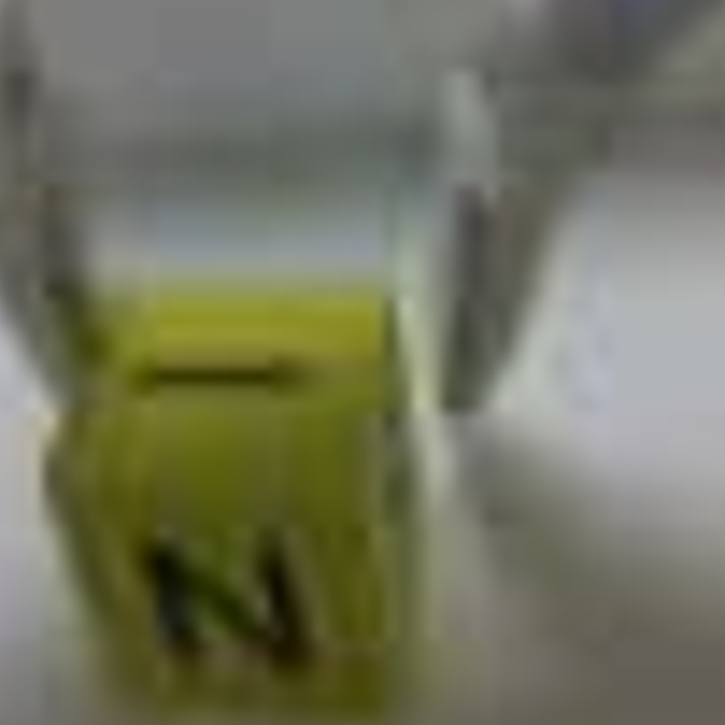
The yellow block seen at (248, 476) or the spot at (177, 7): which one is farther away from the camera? The spot at (177, 7).
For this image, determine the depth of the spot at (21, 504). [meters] 0.194 m.
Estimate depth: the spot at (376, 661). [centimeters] 16.0 cm.
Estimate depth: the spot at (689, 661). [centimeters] 16.5 cm.
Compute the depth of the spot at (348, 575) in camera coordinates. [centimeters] 15.1 cm.
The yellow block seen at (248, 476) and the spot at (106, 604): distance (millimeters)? 25 mm.
